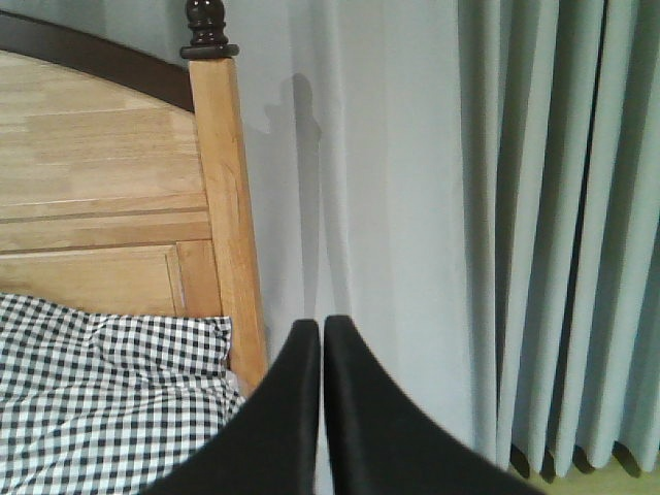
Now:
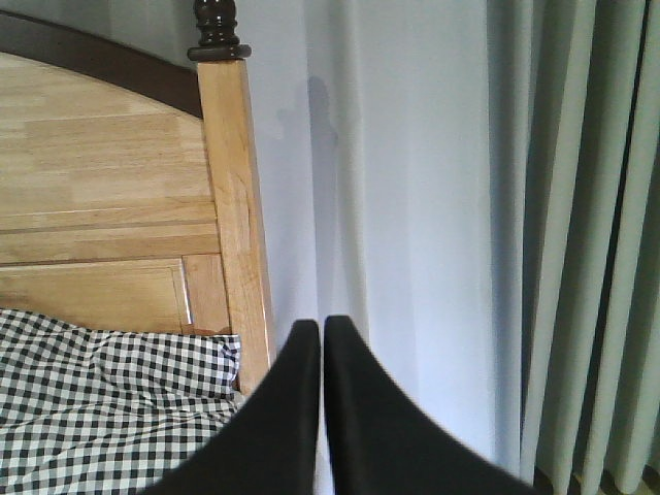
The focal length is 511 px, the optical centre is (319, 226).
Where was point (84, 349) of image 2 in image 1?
[83, 330]
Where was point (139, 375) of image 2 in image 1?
[136, 355]
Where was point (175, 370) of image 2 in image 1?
[170, 350]
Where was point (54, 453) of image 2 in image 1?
[58, 423]
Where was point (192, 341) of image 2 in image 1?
[185, 323]
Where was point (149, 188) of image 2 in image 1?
[143, 178]
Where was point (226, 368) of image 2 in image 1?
[217, 348]
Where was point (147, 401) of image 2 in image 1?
[144, 378]
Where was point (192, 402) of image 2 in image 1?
[186, 379]
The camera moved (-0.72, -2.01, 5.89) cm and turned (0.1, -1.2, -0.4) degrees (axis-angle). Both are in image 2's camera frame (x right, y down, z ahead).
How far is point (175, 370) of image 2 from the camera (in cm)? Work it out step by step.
In image 1: (170, 350)
Lens distortion: small
Corrected for the turn = (170, 350) rotated by (-0.1, 1.2, 0.4) degrees = (181, 349)
Parallax in y = 349 - 370 = -21 px
Pixels from centre = 349 - 226 = 123 px
Depth = (focal length * move down - pixels from centre * move ahead) / parallax = (511 * (-2.01) - 123 * 5.89) / (-21) = (-1027.11 - 724.47) / (-21) = -1751.58 / (-21) = 83.4 cm
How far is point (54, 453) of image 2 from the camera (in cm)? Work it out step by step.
In image 1: (58, 423)
Lens distortion: small
Corrected for the turn = (58, 423) rotated by (-0.1, 1.2, 0.4) degrees = (70, 420)
Parallax in y = 420 - 453 = -33 px
Pixels from centre = 420 - 226 = 194 px
Depth = (focal length * move down - pixels from centre * move ahead) / parallax = (511 * (-2.01) - 194 * 5.89) / (-33) = (-1027.11 - 1142.66) / (-33) = -2169.77 / (-33) = 65.8 cm
